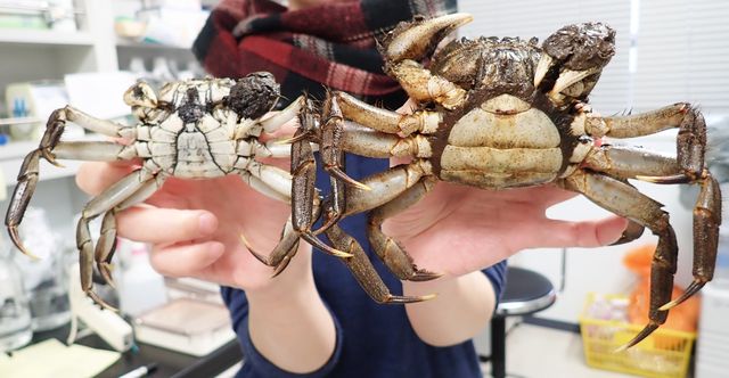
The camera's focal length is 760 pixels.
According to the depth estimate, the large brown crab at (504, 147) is 32 centimetres from the camera.
